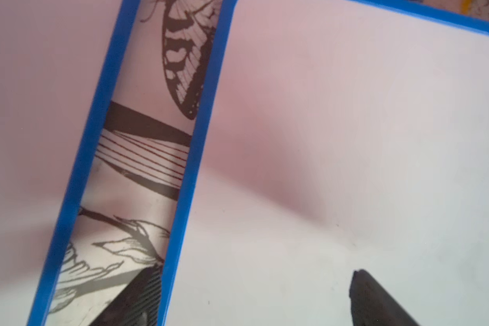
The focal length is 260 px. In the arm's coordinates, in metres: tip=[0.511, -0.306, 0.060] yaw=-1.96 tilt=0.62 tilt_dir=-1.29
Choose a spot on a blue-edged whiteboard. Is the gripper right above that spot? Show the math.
Blue-edged whiteboard: pixel (425, 146)
Where the gripper would land: (226, 246)
Gap right in the picture ≈ 0.081 m
Gap up in the picture ≈ 0.042 m
Picture right, in the arm's axes = (cos(yaw), sin(yaw)) = (cos(-1.96), sin(-1.96)) = (-0.379, -0.925)
Picture up, in the arm's axes = (-sin(yaw), cos(yaw)) = (0.925, -0.379)
Move = gap right × picture right + gap up × picture up = 0.081 × (-0.379, -0.925) + 0.042 × (0.925, -0.379) = (0.008, -0.091) m
Target = tip + move = (0.511, -0.306) + (0.008, -0.091) = (0.519, -0.397) m
Distance to move = √(0.008² + (-0.091)²) = 0.091 m
Lined up (within 0.02 m)? 0.091 ≥ 0.02, so no
